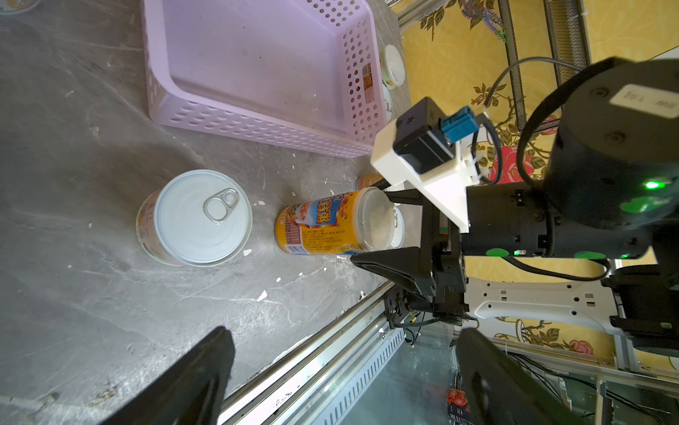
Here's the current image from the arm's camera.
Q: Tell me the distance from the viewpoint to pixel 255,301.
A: 282 mm
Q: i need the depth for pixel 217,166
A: 267 mm
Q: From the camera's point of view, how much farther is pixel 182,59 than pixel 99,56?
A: 50 mm
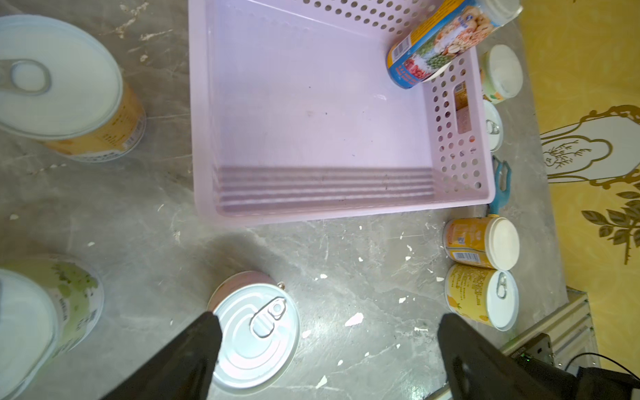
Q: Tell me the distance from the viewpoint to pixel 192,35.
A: 166 mm
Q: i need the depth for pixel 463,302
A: 327 mm
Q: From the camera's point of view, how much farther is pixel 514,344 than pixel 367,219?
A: 96 mm
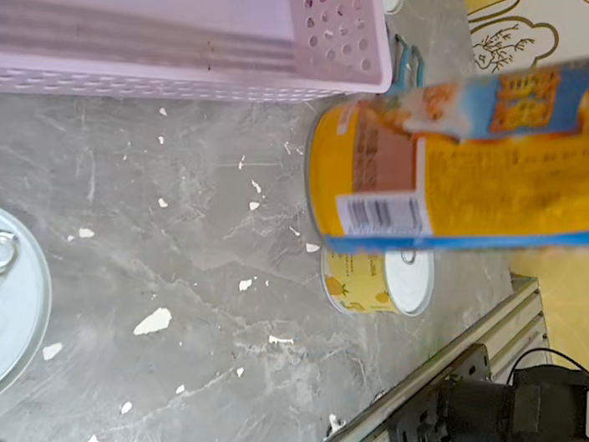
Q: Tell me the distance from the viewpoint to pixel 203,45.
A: 385 mm
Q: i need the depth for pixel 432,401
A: 556 mm
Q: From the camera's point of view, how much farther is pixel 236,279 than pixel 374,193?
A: 175 mm
